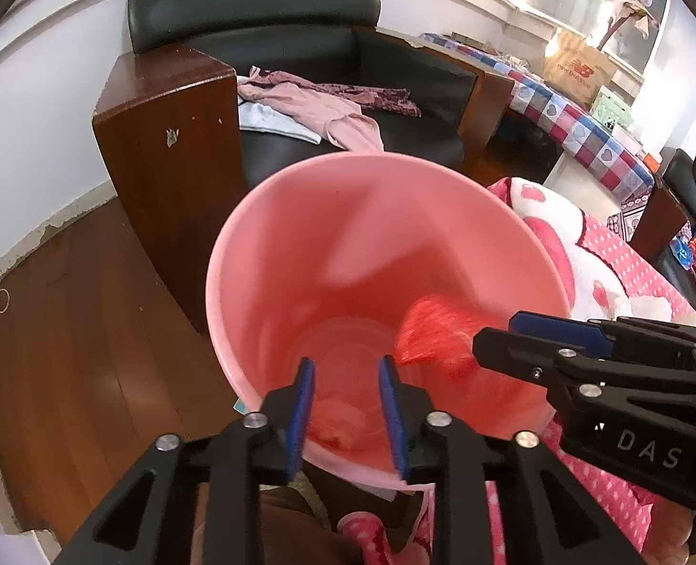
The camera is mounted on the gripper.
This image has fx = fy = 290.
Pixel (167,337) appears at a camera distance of 60.9 cm.
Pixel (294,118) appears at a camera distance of 50.0 cm.
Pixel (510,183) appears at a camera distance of 28.4 cm.
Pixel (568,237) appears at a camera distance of 23.8 cm.
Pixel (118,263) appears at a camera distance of 70.0 cm.
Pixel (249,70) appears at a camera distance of 59.1 cm.
